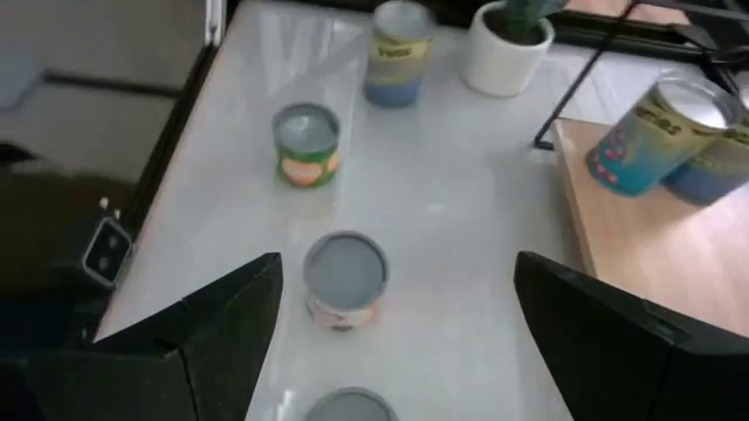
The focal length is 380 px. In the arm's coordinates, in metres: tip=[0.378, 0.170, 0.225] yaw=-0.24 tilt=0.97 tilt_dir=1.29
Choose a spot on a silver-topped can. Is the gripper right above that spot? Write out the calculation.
Silver-topped can: pixel (682, 115)
Spot straight below the gripper: (371, 386)
Gap right in the image: about 0.240 m
Gap up in the image: about 0.184 m
Image right, in the arm's axes = (cos(yaw), sin(yaw)) = (cos(-0.24), sin(-0.24)) = (0.971, -0.238)
Image up, in the arm's axes = (-sin(yaw), cos(yaw)) = (0.238, 0.971)
Move = gap right * image right + gap up * image up = 0.240 * (0.971, -0.238) + 0.184 * (0.238, 0.971) = (0.277, 0.122) m
Target = tip + move = (0.378, 0.170) + (0.277, 0.122) = (0.655, 0.292) m
Distance to move = sqrt(0.277^2 + 0.122^2) = 0.303 m
Lined up (within 0.02 m)? 0.303 >= 0.02, so no
